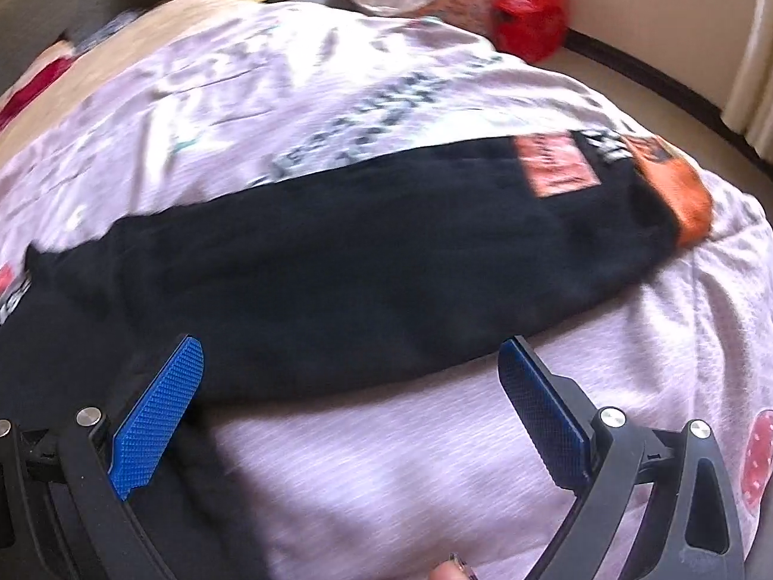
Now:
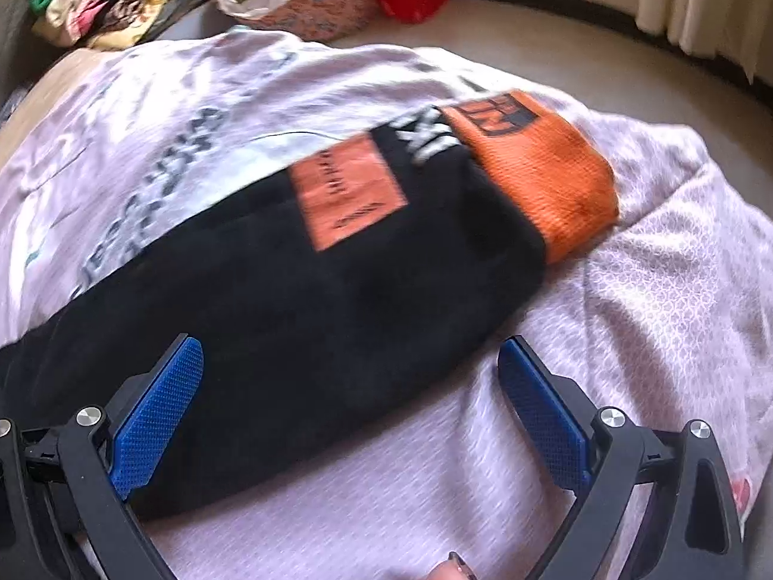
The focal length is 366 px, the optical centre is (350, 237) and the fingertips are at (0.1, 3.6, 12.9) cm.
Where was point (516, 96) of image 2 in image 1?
[659, 141]
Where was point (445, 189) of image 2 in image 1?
[621, 181]
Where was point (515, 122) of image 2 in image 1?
[659, 156]
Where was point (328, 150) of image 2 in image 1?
[542, 134]
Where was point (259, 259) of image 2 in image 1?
[493, 190]
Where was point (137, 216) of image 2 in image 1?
[350, 134]
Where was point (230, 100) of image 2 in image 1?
[442, 74]
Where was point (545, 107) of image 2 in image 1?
[676, 153]
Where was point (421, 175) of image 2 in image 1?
[608, 169]
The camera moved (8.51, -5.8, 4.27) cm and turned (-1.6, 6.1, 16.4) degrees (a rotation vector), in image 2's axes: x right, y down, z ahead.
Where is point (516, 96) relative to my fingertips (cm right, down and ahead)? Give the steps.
Match in image 1: (659, 141)
Lens distortion: too large to triangulate
Estimated depth: about 15.2 cm
Right of the camera: about 7.9 cm
Down from the camera: about -6.7 cm
Offset = (right, down, depth) - fingertips = (7.9, -6.7, 15.2) - (0.1, 3.6, 12.9) = (7.8, -10.3, 2.3) cm
Is that point where the fingertips would close? no
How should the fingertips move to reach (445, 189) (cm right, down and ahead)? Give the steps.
Match in image 1: (621, 181)
Lens distortion: too large to triangulate
Estimated depth: about 13.5 cm
Right of the camera = (x - centre x) * depth / focal length = (445 - 350) * 13.5 / 366 = 3.5 cm
Down from the camera = (y - centre y) * depth / focal length = (189 - 237) * 13.5 / 366 = -1.8 cm
Offset = (right, down, depth) - fingertips = (3.5, -1.8, 13.5) - (0.1, 3.6, 12.9) = (3.4, -5.4, 0.6) cm
Is that point where the fingertips would close? no
